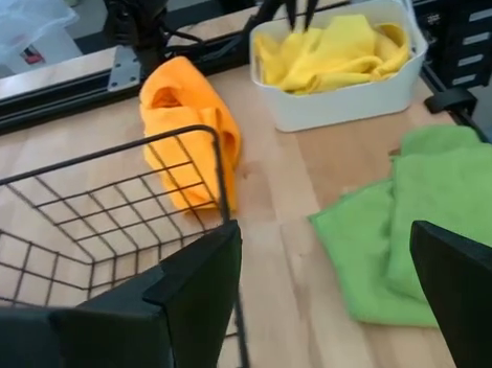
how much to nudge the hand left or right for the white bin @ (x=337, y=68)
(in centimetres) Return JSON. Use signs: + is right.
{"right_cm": 3.7}
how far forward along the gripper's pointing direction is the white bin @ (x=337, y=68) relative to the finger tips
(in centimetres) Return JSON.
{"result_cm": 31.8}
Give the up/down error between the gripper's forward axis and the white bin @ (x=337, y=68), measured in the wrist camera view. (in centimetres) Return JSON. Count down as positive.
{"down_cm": -4.7}
